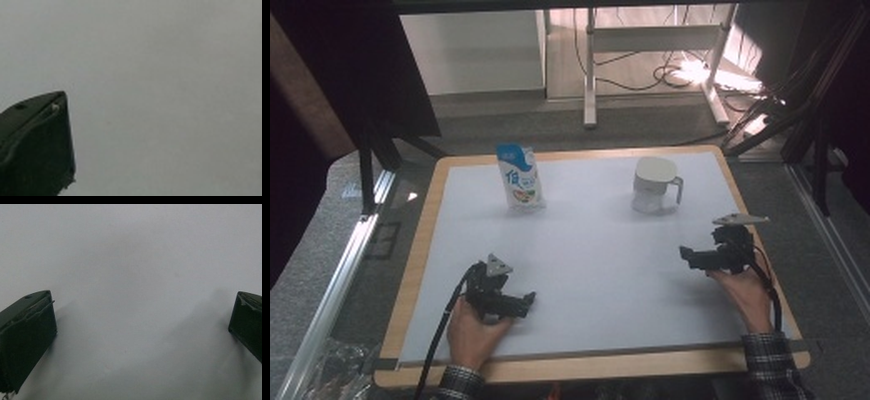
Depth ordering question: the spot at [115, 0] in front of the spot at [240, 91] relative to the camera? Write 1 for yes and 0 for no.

0

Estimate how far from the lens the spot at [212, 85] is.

16.0 cm.

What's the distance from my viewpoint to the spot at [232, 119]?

15.0 cm.

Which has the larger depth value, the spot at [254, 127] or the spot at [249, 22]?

The spot at [249, 22].

